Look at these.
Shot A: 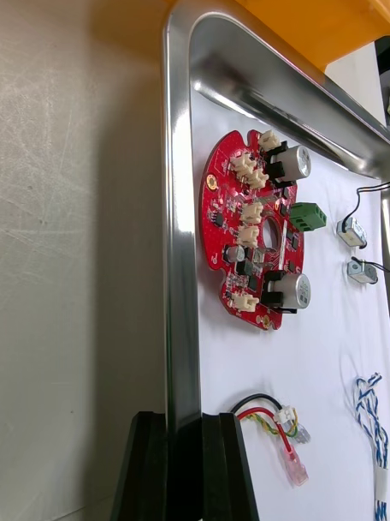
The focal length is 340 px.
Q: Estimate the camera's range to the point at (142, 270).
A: roughly 13.6 cm
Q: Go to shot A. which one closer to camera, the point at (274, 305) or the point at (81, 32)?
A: the point at (81, 32)
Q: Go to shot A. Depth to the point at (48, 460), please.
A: roughly 10.5 cm
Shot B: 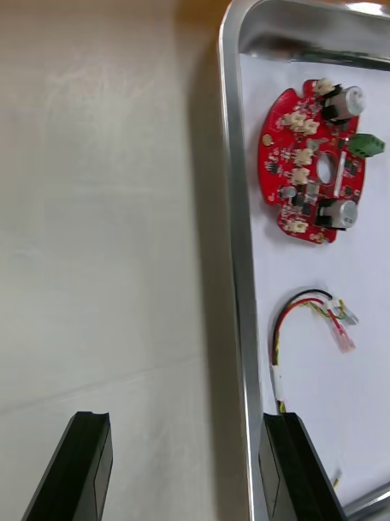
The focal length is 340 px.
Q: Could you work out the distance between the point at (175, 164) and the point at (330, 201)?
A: roughly 9.0 cm
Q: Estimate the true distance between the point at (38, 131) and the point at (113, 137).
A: roughly 3.5 cm
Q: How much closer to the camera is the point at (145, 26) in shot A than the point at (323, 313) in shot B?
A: 7.0 cm
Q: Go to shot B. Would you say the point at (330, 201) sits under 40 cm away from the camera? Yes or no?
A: yes
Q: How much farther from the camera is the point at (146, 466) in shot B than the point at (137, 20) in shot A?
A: 3.4 cm
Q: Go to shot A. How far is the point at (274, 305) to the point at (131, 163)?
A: roughly 9.3 cm
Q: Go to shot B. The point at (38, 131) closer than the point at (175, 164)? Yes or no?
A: yes
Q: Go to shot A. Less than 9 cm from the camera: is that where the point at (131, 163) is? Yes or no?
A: no
